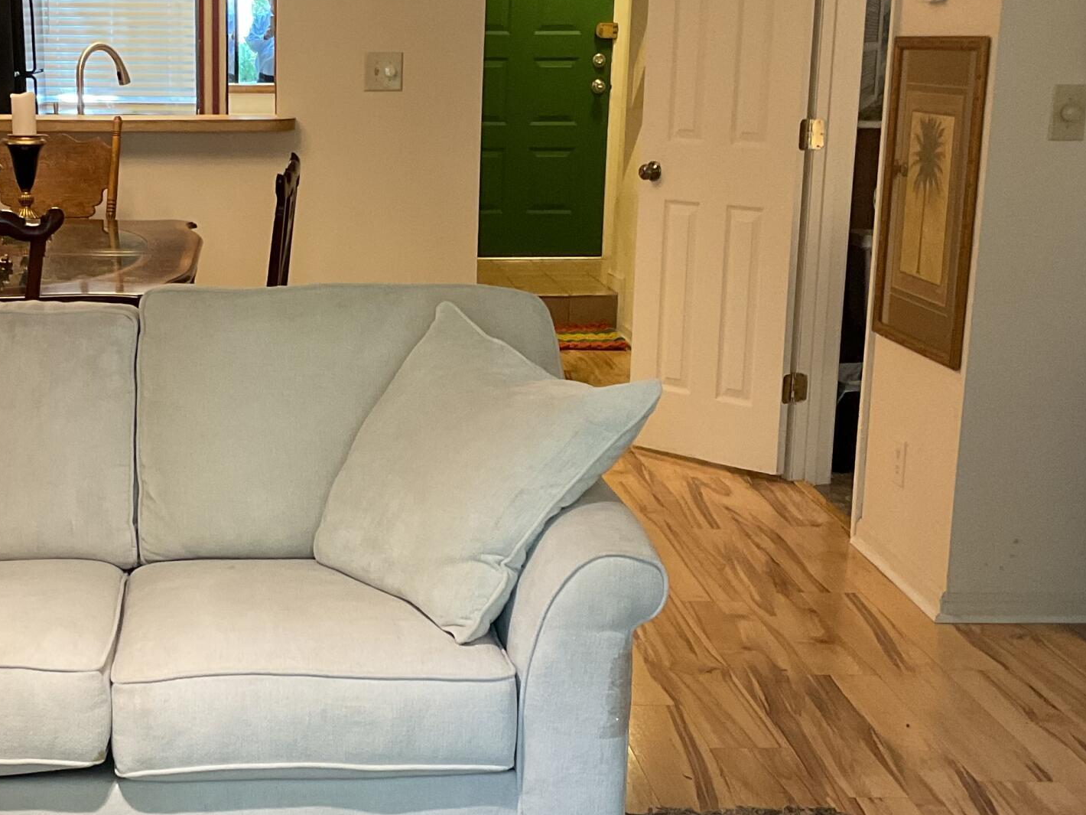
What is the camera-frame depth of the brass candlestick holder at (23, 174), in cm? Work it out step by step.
Edge pixels: (37, 134), (23, 215)
Physical size across the view ~ 24.4 cm
Apparent size = sqrt((37 - 23)**2 + (215 - 134)**2) = 82 px
Focal length ~ 1920 px
Distance = focal length * physical size / apparent size = 1920 * 24.4 / 82 = 571.3 cm
